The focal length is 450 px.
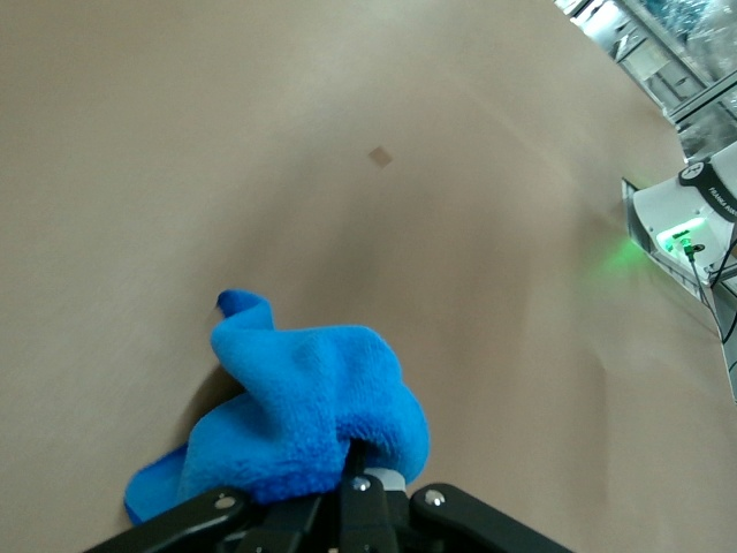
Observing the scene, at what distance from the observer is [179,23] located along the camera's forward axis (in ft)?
1.565

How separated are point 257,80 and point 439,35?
17.25 inches

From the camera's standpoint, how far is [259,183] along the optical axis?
1.444 ft

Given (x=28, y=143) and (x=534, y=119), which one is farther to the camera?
(x=534, y=119)

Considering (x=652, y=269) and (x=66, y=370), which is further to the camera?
(x=652, y=269)

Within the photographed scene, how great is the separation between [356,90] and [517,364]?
40.2cm

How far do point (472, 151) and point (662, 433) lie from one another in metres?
0.477

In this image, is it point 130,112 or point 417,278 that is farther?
point 417,278

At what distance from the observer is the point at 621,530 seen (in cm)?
48.3

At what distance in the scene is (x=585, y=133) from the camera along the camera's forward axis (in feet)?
3.130

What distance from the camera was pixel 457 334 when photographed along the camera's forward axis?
48.8 cm

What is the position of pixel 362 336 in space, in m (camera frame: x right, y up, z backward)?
(-0.003, -0.019, -0.154)

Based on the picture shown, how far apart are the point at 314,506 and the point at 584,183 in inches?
34.03

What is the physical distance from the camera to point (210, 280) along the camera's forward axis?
36.9cm

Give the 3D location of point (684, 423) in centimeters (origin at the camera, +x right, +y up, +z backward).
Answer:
(45.6, -20.7, -64.5)

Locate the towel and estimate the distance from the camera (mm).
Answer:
[299,421], 127 mm

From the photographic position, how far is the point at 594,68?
3.985 ft

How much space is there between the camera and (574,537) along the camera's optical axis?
44.6cm
